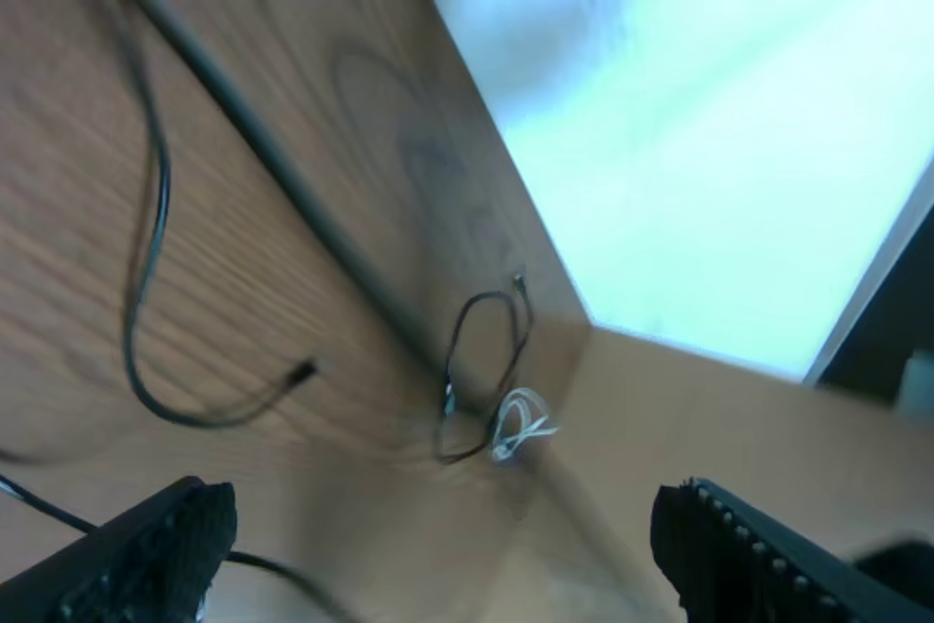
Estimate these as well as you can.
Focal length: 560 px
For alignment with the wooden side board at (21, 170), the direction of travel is left.
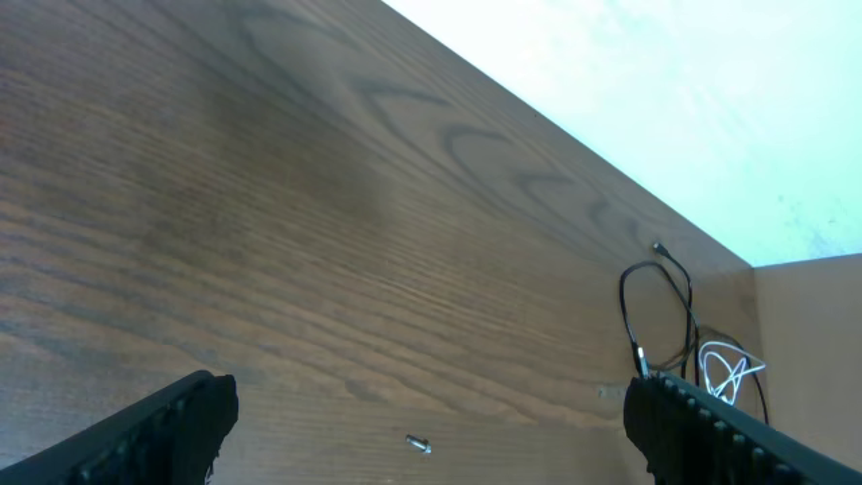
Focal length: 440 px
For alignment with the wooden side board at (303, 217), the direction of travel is left.
